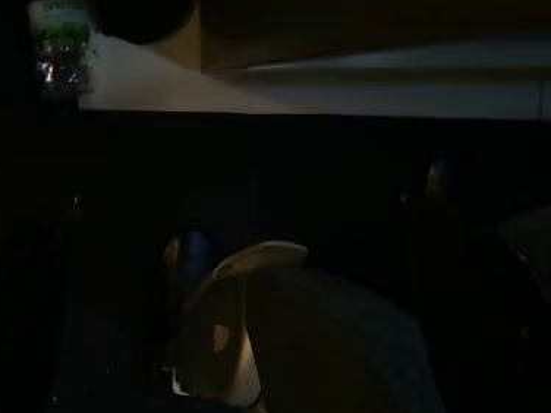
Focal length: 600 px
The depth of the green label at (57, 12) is 51.4 cm.
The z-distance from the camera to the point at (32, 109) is 52.7 cm.
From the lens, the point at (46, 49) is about 51.8 cm away.
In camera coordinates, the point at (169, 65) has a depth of 57.1 cm.
